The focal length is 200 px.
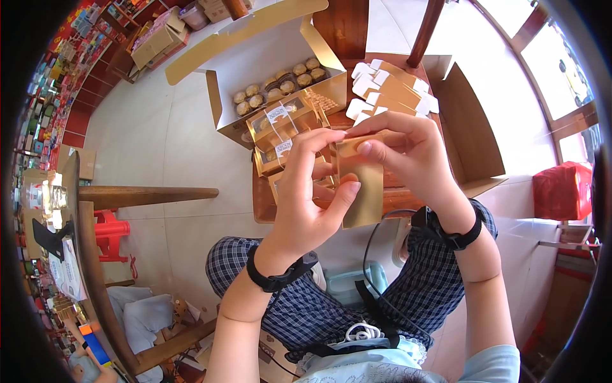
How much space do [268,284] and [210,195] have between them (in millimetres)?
778

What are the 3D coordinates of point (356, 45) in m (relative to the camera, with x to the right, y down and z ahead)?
(0.109, -0.336, 0.342)

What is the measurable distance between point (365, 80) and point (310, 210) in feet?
1.14

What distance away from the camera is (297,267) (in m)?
0.27

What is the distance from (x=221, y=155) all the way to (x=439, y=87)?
1142mm

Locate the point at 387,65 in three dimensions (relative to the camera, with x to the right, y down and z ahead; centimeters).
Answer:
(18.4, -29.9, 36.0)

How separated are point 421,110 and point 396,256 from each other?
1.763ft

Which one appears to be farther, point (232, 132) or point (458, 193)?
point (232, 132)

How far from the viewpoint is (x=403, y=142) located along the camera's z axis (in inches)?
7.39

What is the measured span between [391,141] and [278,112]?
15.6 centimetres

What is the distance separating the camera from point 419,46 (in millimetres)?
299

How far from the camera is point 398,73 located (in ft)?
1.16

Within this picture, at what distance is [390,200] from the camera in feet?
1.20

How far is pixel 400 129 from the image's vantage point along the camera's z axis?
0.15 meters

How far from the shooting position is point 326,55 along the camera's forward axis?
0.25 meters

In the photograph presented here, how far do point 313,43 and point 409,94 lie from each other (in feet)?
0.77

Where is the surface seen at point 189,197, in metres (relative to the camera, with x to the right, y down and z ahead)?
(-0.511, 0.015, 0.734)

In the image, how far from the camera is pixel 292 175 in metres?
0.17

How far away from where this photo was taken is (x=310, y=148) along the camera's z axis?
0.528 ft
